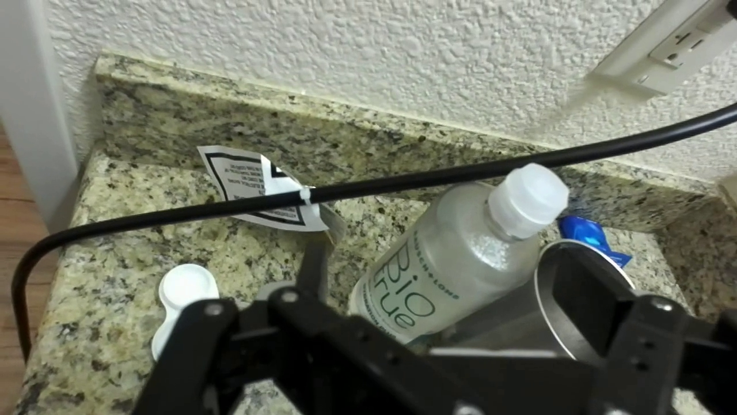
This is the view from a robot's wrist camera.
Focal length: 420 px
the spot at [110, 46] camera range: 0.24 metres
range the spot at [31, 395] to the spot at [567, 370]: 0.24 metres
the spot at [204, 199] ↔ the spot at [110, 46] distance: 0.11 metres
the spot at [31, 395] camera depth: 0.20 metres
